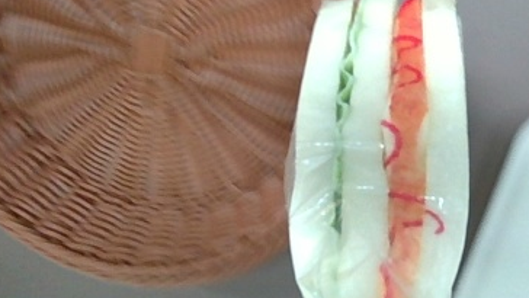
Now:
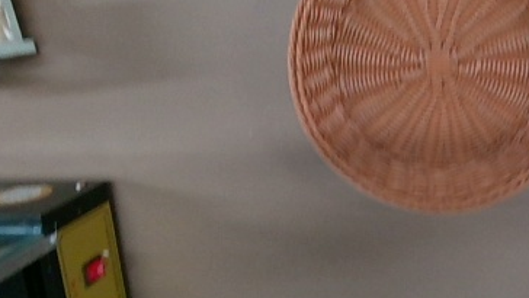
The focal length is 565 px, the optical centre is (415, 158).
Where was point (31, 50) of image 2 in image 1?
out of view
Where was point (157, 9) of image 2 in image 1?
out of view
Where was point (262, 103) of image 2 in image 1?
out of view
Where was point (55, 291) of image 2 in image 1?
out of view
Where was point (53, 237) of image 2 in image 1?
out of view
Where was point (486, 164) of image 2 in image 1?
[178, 222]
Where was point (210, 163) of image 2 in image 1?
out of view
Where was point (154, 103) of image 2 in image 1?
out of view
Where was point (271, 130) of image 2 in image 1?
out of view
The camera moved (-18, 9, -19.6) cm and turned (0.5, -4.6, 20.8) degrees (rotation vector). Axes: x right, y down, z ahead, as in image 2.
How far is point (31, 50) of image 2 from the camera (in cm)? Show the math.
In image 1: out of view, so can't triangulate
Depth by eye ≈ 60.2 cm
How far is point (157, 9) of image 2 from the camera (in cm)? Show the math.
In image 1: out of view, so can't triangulate
Depth by eye ≈ 59.4 cm
